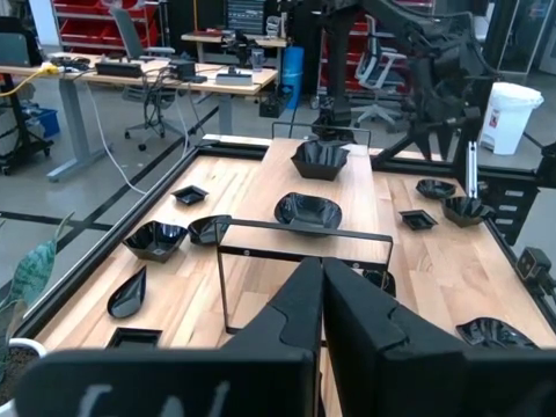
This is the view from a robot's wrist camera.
**Question:** Need depth of the spot at <543, 302> from the camera. Answer in a sentence.
**Answer:** The spot at <543, 302> sits about 1.9 ft away.

**Question:** What's the camera's distance to the spot at <446, 183>? Tell me briefly.
**Answer:** Roughly 3.0 ft.

**Question:** what depth is the spot at <30, 151> at
Tell me briefly.
**Answer:** 9.6 ft or so.

**Question:** Looking at this photo, is the spot at <129, 43> farther from the camera than the spot at <295, 44>? (Y/N)
**Answer:** N.

**Question:** Estimate how far the spot at <446, 183> lies from the spot at <30, 151> in the physical scene. Tell me briefly.
**Answer:** Close to 10.2 ft.

**Question:** For this image, is the spot at <383, 162> less than 7 ft away from the camera? (Y/N)
**Answer:** Y.

